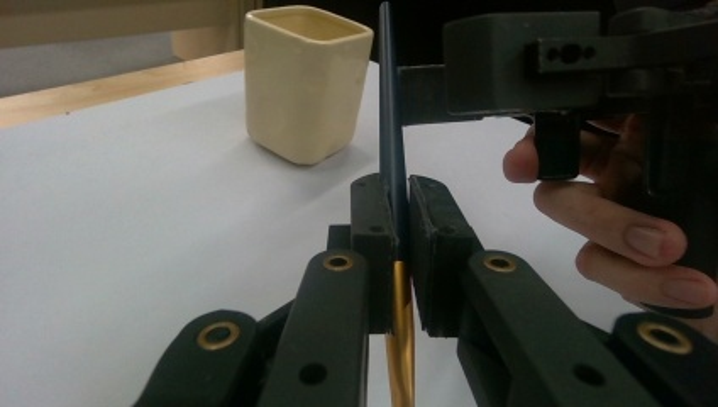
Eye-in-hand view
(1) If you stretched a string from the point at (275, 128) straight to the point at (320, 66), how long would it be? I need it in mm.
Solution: It's about 71 mm.
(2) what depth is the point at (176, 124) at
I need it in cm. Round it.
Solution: 35 cm from the camera.
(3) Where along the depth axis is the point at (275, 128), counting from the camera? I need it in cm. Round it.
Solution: That's 31 cm.
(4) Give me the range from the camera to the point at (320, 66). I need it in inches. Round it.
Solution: It's 11 in away.
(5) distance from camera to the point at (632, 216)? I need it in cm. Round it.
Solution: The camera is 14 cm from the point at (632, 216).
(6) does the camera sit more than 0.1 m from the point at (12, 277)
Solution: Yes.
